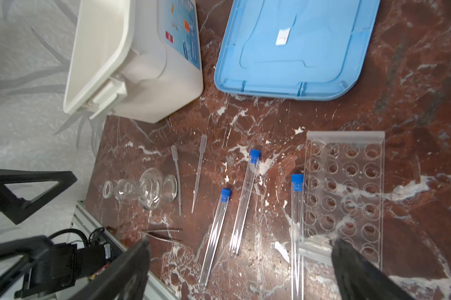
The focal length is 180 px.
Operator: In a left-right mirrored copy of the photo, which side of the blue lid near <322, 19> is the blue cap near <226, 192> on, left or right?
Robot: right
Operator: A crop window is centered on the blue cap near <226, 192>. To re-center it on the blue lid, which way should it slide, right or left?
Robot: right
